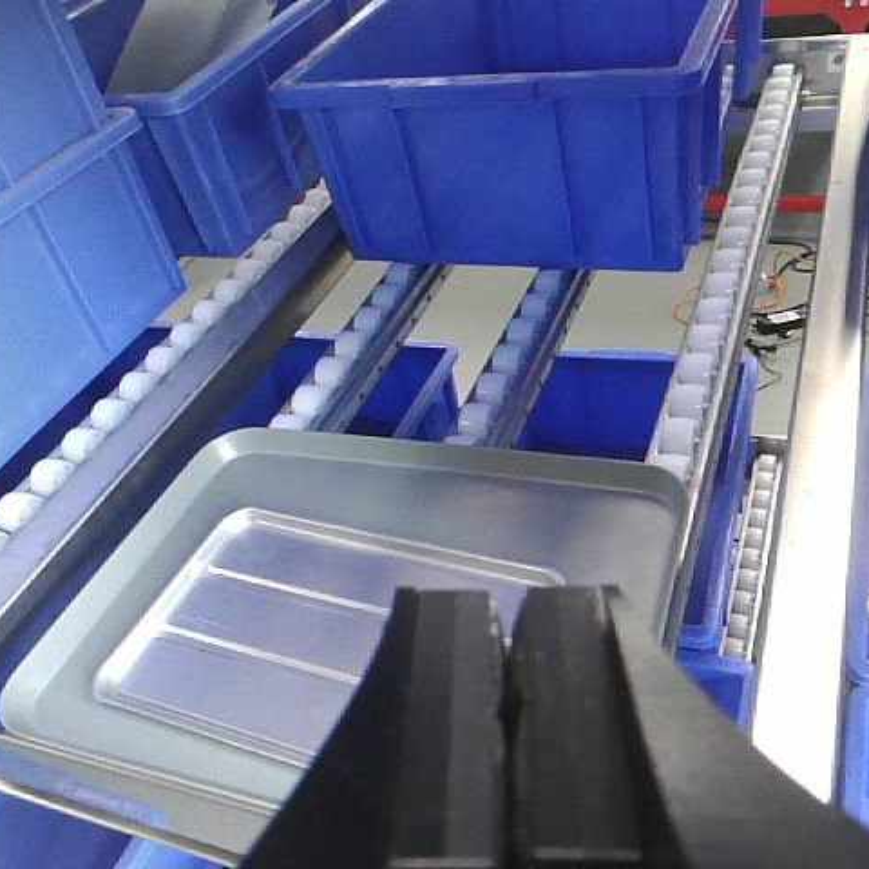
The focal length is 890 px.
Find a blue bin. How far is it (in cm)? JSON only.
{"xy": [487, 131], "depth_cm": 71.6}
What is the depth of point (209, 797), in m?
0.422
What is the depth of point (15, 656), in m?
0.562
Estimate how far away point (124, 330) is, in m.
0.760
